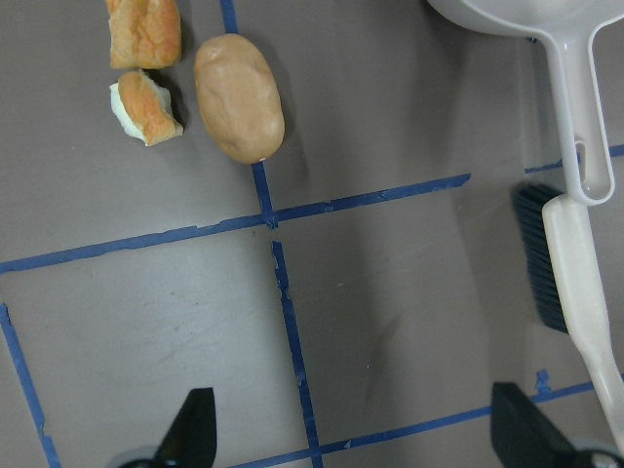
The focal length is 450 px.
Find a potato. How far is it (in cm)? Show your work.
Location: (239, 102)
Endpoints: (217, 36), (259, 161)
Size in pixels = √((259 − 217)² + (161 − 36)²) = 132 px
Real size ≈ 9.2 cm
Distance = focal length × real size ÷ size in pixels = 450 × 9.2 ÷ 132 = 31.4 cm
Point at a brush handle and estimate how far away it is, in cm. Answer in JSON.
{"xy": [566, 216], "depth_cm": 36.5}
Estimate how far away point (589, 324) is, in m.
0.385
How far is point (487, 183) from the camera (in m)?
0.409
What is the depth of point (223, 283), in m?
0.400
